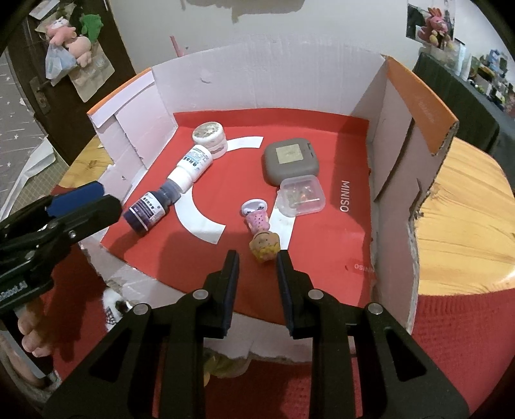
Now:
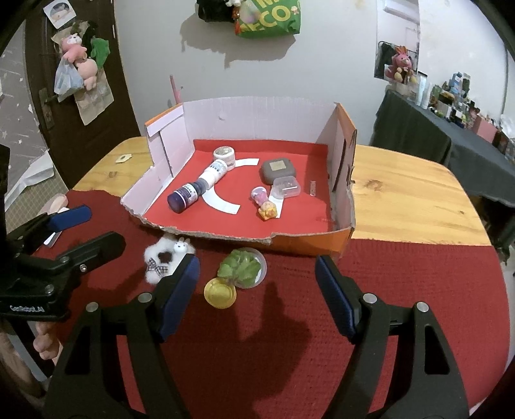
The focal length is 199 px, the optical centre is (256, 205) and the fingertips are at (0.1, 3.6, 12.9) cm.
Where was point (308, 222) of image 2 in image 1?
[332, 272]
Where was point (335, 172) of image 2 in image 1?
[382, 171]
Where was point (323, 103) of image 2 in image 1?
[361, 50]
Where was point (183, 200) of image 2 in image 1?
[142, 222]
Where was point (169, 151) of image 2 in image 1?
[134, 137]
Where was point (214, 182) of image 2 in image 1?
[192, 182]
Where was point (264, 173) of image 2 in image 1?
[268, 167]
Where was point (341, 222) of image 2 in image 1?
[385, 279]
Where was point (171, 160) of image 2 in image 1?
[140, 148]
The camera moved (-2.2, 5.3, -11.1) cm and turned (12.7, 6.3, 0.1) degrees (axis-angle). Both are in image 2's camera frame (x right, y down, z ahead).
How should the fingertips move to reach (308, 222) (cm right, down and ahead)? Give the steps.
Match in image 1: (332, 272)
Lens distortion: small
Without the rotation = (332, 272) rotated by (-12.7, -6.3, -0.1) degrees = (315, 322)
Parallax in y = 322 - 222 = 100 px
Pixels from centre = 322 - 205 = 117 px
Depth = (focal length · move down - pixels from centre · move ahead) / parallax = (199 · 5.3 - 117 · (-11.1)) / 100 = (1054.7 - (-1298.7)) / 100 = 2353.4 / 100 = 23.5 cm
Right of the camera ≈ 6.4 cm
Down from the camera ≈ 2.1 cm
Offset = (right, down, depth) - fingertips = (6.4, 2.1, 23.5) - (0.1, 3.6, 12.9) = (6.3, -1.5, 10.6) cm
Would the fingertips close on that exact spot? no
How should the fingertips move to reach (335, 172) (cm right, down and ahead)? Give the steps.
Match in image 1: (382, 171)
Lens distortion: significant, but it mostly cancels in the depth
Without the rotation = (382, 171) rotated by (-12.7, -6.3, -0.1) degrees = (352, 216)
Parallax in y = 216 - 172 = 44 px
Pixels from centre = 216 - 205 = 11 px
Depth = (focal length · move down - pixels from centre · move ahead) / parallax = (199 · 5.3 - 11 · (-11.1)) / 44 = (1054.7 - (-122.1)) / 44 = 1176.8 / 44 = 26.7 cm
Right of the camera ≈ 11.3 cm
Down from the camera ≈ -4.7 cm
Offset = (right, down, depth) - fingertips = (11.3, -4.7, 26.7) - (0.1, 3.6, 12.9) = (11.2, -8.3, 13.8) cm
Would the fingertips close on that exact spot? no
